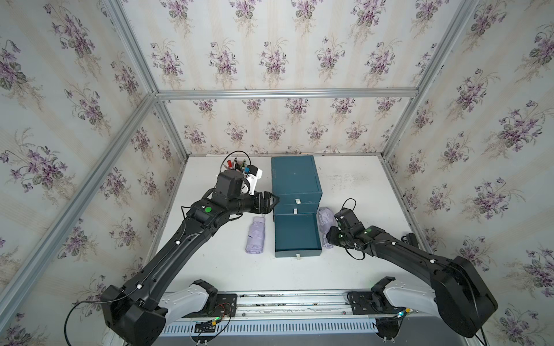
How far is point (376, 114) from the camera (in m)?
1.090
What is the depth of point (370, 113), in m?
1.082
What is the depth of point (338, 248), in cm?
88.4
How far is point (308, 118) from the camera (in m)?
1.103
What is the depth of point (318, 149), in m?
1.250
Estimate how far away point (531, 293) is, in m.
0.589
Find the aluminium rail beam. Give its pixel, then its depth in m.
(314, 305), 0.761 m
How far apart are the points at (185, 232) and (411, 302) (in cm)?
60.1
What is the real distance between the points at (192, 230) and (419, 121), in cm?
108.6
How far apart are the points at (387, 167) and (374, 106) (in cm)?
38.2
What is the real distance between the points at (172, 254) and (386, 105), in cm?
109.6
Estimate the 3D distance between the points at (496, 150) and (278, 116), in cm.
84.4
